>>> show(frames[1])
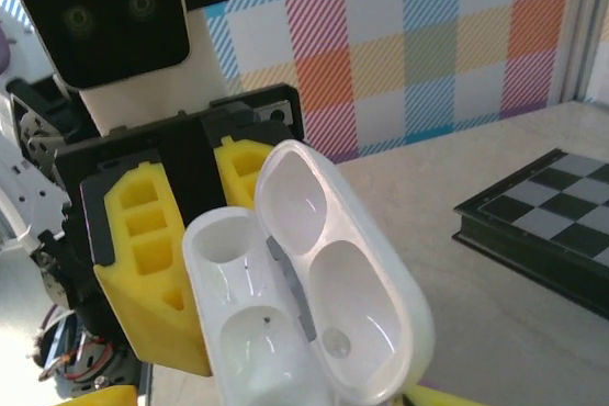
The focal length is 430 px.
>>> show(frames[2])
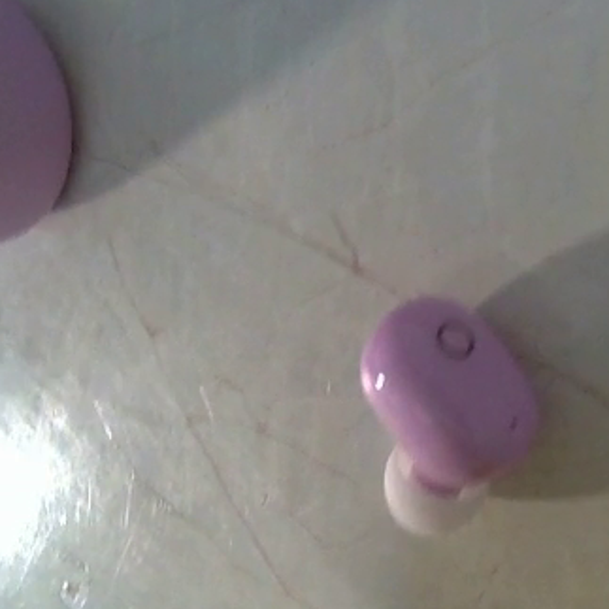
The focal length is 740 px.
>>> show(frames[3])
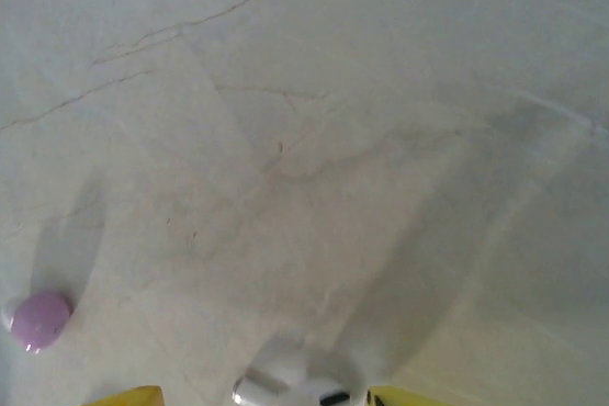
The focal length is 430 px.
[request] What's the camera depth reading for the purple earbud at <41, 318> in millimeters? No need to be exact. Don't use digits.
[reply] One hundred thirty-five millimetres
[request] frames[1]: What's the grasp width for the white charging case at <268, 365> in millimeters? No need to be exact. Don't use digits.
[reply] Thirty-nine millimetres
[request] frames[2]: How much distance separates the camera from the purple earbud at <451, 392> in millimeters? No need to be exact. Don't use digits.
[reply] Seventy-six millimetres
